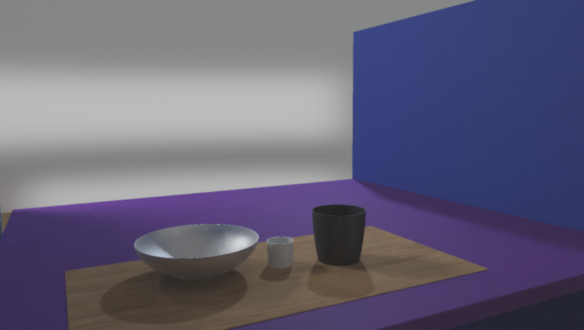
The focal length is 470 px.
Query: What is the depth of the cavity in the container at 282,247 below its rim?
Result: approx. 0.043m
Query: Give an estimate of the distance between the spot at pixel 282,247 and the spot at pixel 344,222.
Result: approx. 0.119m
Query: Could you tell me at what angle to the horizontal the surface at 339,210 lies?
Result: approx. 88°
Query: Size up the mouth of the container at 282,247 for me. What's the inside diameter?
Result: approx. 0.046m
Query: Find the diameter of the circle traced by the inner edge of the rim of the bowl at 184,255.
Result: approx. 0.207m
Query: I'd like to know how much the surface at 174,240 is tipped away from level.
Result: approx. 49°
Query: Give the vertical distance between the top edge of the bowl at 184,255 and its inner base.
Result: approx. 0.058m
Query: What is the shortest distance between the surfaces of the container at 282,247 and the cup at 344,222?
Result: approx. 0.042m
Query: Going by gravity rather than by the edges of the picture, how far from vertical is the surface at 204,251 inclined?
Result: approx. 57°
